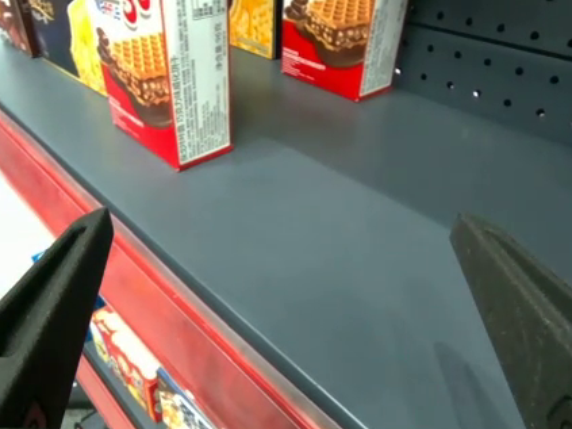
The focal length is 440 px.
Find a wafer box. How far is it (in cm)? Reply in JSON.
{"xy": [341, 27], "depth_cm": 37.3}
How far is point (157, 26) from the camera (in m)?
0.241
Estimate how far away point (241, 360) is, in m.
0.184
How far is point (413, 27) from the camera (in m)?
0.387
